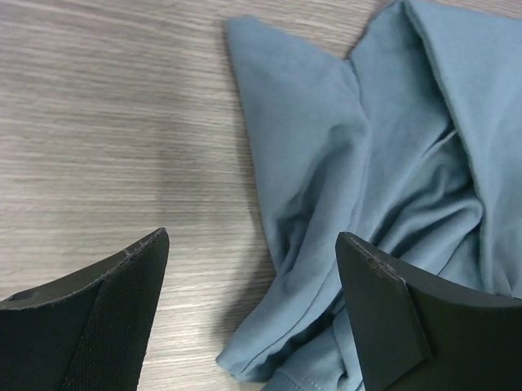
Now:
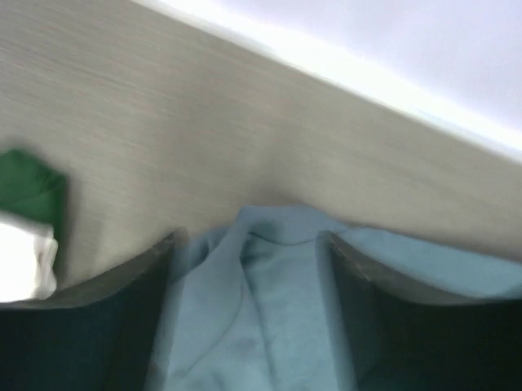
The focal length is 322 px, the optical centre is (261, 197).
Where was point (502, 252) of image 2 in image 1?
out of view
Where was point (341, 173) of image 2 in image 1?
out of view
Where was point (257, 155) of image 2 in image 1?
out of view
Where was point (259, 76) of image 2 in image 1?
out of view
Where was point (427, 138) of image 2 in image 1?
out of view
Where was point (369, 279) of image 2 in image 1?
on the gripper
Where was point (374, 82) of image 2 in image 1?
out of view
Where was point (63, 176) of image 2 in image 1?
out of view
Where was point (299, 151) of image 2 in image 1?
out of view
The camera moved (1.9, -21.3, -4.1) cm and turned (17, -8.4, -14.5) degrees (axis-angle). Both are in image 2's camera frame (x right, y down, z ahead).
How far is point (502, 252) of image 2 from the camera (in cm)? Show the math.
In image 1: out of view, so can't triangulate
Depth ≈ 27.7 cm
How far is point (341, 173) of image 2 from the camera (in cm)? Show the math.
In image 1: out of view, so can't triangulate
Depth ≈ 26.0 cm
